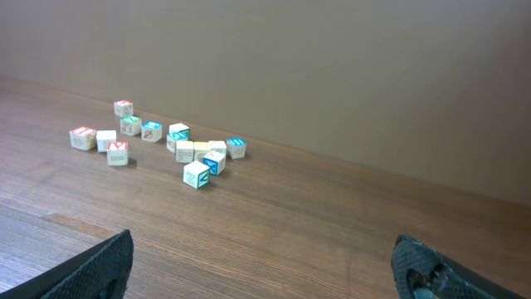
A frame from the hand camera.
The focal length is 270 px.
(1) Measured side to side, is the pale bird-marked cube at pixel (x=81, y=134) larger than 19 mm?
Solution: Yep
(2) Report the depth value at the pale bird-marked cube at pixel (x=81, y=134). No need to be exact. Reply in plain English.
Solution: From the viewpoint of this photo, the pale bird-marked cube at pixel (x=81, y=134) is 47 cm away.
